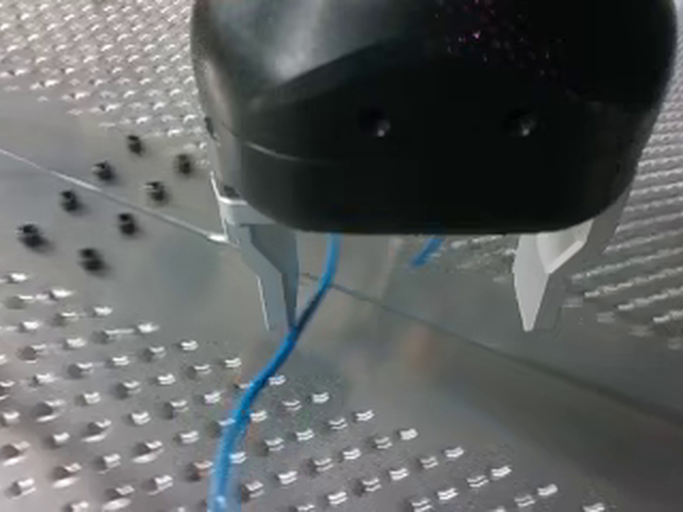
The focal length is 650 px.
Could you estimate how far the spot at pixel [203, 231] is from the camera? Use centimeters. Roughly 33.3 cm from the viewpoint.
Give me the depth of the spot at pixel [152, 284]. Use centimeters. About 30.0 cm from the camera.
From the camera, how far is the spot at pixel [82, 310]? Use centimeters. The spot at pixel [82, 310] sits about 28.1 cm away.
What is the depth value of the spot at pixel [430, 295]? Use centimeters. I'd say 33.6 cm.
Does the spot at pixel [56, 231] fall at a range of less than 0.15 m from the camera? nope
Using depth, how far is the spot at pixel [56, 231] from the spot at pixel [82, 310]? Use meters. 0.052 m or so.
